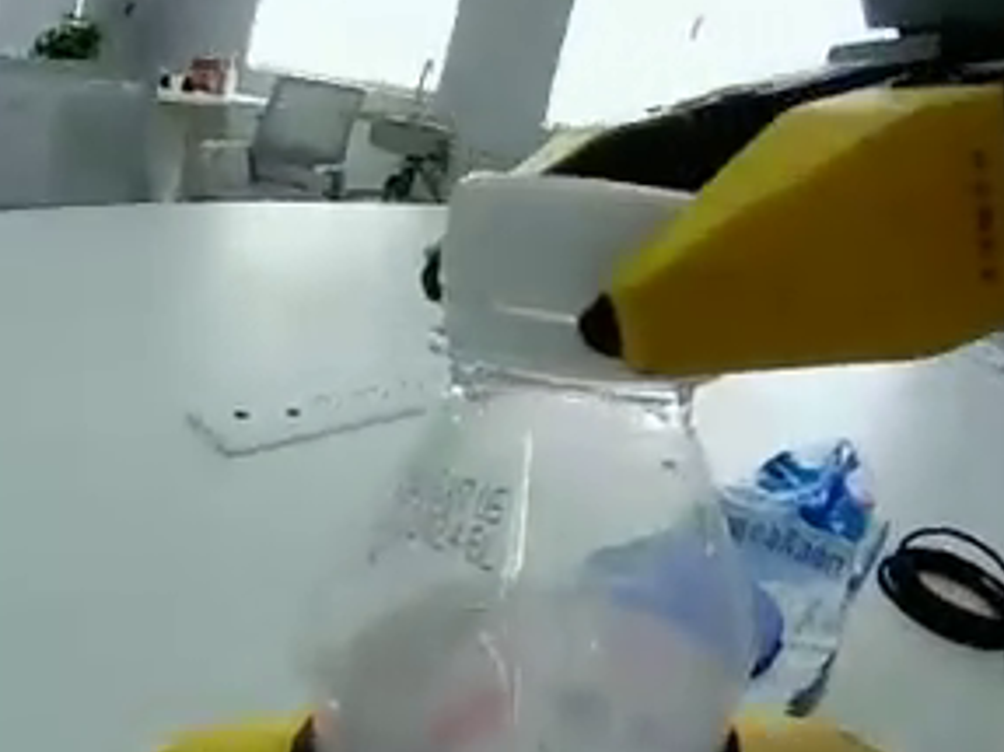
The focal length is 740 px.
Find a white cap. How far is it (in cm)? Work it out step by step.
Location: (536, 246)
Edges: (542, 372), (572, 178)
Size in pixels = sqrt((572 - 542)**2 + (372 - 178)**2) = 196 px
Real size ~ 2.1 cm
Distance = focal length * real size / size in pixels = 740 * 2.1 / 196 = 7.9 cm
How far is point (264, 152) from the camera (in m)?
2.96
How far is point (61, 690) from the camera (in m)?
0.21
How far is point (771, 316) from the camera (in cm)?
6.3
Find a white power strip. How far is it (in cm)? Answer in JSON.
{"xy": [239, 421], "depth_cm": 42.0}
